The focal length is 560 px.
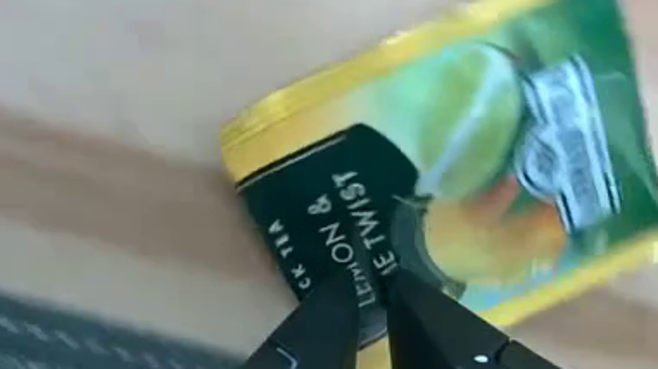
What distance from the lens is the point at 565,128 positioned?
0.346ft

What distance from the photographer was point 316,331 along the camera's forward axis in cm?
7.6

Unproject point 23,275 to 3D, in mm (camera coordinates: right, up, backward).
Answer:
(-54, -16, -98)

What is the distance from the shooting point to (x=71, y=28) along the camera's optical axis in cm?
9.1

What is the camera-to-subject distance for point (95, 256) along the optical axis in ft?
0.328

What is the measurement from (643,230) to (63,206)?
0.113 meters

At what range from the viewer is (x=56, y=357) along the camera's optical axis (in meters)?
0.102

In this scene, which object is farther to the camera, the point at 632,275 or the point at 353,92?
the point at 632,275

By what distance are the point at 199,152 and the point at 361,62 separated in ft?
0.107

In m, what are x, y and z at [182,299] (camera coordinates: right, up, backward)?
(-0.028, -0.022, -0.105)

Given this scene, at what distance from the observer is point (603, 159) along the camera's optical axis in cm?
10.9

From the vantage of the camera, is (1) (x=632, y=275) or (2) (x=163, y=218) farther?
(1) (x=632, y=275)

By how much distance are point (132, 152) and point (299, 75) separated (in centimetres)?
3.2

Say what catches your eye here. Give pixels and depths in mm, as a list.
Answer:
- yellow-green lemon sachet [468, 164]: 104 mm

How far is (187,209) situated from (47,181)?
0.024 m

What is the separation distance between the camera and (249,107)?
0.324ft

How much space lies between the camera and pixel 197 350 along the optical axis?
108mm
